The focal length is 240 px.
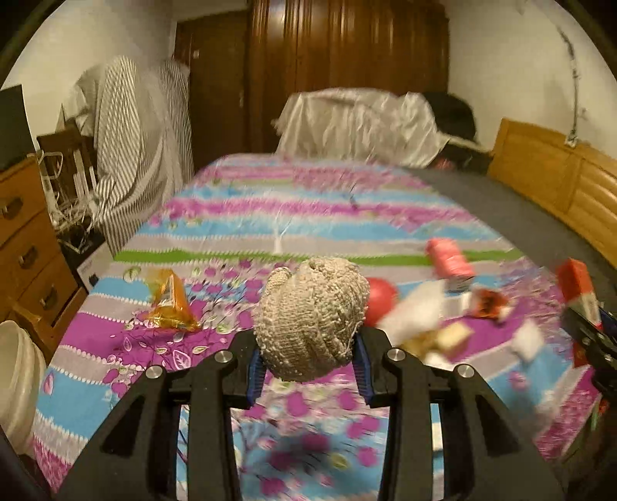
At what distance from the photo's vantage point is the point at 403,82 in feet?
5.379

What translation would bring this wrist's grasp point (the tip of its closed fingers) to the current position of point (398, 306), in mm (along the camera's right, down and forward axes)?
(87, 17, 91)

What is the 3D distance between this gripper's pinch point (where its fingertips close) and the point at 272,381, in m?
0.123

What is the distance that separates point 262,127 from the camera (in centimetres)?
176.4

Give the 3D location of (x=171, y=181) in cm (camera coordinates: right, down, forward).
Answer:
(-91.0, -48.2, 129.2)

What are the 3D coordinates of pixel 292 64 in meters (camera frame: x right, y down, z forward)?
(-0.156, -1.601, 1.495)

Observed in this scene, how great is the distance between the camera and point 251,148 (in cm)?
187.4

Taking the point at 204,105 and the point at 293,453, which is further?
the point at 204,105

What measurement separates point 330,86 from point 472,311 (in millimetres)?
2039

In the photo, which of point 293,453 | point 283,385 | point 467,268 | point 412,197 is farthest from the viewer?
point 412,197

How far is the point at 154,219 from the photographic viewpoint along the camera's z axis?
1.644 ft

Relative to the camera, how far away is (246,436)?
0.153 metres

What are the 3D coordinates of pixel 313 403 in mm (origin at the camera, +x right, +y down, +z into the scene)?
(2, 137, 189)

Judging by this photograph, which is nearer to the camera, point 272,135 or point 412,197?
point 412,197

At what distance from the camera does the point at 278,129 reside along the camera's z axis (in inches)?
56.00

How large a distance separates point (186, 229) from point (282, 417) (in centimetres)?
43.3

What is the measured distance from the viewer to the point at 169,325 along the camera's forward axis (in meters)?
0.241

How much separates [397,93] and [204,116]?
6.347 feet

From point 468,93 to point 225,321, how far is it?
2471 millimetres

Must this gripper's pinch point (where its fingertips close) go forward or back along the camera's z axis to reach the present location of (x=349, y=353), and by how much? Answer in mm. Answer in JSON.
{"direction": "back", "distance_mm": 45}

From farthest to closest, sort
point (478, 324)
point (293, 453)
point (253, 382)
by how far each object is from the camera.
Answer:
1. point (478, 324)
2. point (293, 453)
3. point (253, 382)

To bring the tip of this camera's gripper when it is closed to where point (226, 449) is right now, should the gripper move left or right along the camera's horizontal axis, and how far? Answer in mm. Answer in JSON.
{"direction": "left", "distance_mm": 21}

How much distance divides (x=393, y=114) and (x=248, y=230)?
5.060 ft

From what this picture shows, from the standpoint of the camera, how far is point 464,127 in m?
1.393

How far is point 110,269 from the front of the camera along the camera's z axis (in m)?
0.320

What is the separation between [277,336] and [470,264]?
1.603ft

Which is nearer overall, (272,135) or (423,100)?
(423,100)
